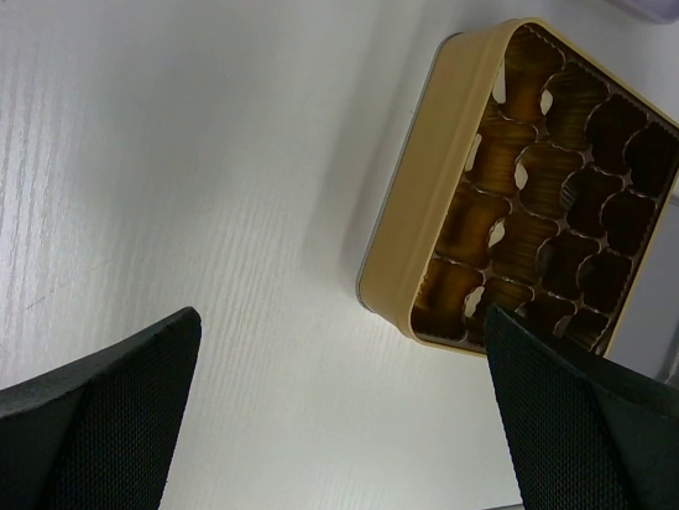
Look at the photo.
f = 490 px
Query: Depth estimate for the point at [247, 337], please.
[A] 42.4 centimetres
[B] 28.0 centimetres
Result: [B] 28.0 centimetres
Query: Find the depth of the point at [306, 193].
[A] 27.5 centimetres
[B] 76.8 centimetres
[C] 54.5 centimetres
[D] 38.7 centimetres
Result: [A] 27.5 centimetres
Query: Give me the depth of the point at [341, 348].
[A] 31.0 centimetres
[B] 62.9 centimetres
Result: [A] 31.0 centimetres
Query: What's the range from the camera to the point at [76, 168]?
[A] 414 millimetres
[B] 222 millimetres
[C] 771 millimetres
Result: [B] 222 millimetres
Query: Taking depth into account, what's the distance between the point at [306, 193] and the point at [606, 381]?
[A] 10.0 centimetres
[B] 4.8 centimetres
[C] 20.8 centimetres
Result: [C] 20.8 centimetres
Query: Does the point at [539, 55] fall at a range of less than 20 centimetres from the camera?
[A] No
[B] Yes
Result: [A] No
